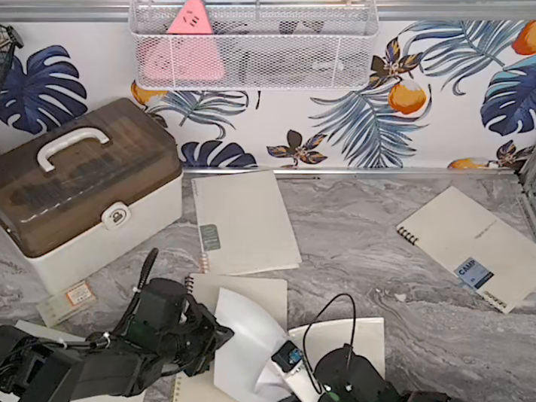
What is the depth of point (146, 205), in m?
1.014
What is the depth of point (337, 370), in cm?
67.5
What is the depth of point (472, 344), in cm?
98.3
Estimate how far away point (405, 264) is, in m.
1.092
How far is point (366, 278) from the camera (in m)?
1.071
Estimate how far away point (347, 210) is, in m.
1.176
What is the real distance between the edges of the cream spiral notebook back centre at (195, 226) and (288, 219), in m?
0.191
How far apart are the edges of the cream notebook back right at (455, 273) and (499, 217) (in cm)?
17.4
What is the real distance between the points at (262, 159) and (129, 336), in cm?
61.8
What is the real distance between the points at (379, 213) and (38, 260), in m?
0.681
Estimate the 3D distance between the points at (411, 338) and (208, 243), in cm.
41.7
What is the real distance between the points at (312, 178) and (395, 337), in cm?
41.9
